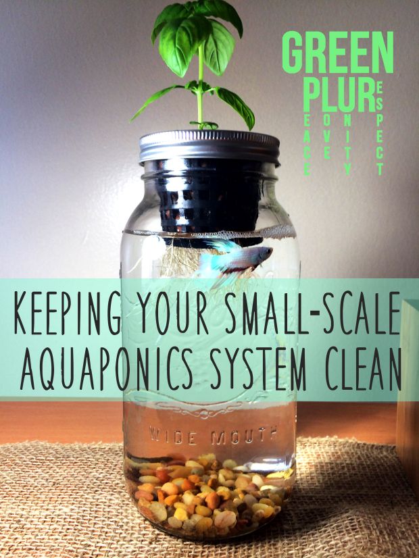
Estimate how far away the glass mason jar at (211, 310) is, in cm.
57.2
